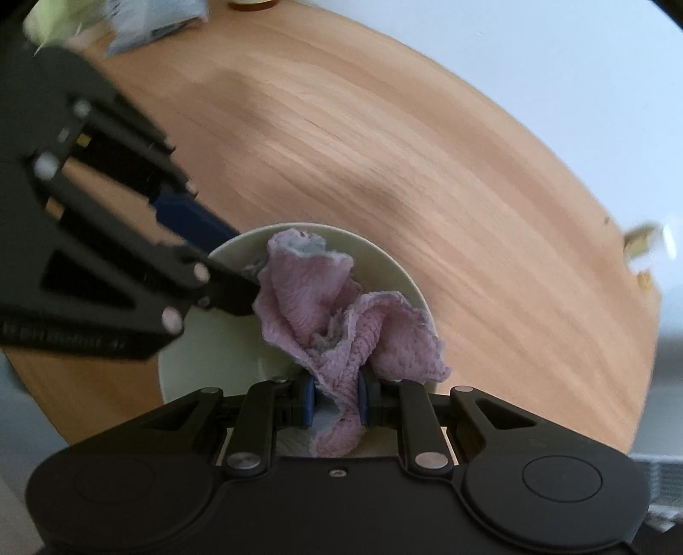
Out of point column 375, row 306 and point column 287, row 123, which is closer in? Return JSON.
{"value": "point column 375, row 306"}
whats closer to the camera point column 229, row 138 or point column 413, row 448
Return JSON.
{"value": "point column 413, row 448"}
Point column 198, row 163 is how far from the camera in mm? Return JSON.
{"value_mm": 173}
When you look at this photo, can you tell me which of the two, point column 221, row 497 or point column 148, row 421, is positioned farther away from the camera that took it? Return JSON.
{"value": "point column 148, row 421"}
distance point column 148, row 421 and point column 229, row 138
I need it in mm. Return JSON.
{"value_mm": 178}
